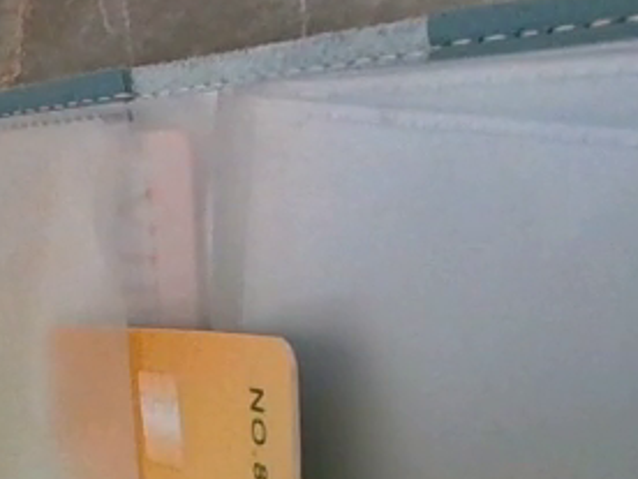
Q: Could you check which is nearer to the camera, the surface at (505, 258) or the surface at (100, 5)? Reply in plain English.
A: That would be the surface at (505, 258).
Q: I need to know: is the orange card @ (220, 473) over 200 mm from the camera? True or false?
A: false
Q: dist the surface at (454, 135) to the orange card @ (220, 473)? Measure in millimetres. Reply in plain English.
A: I get 44 mm.
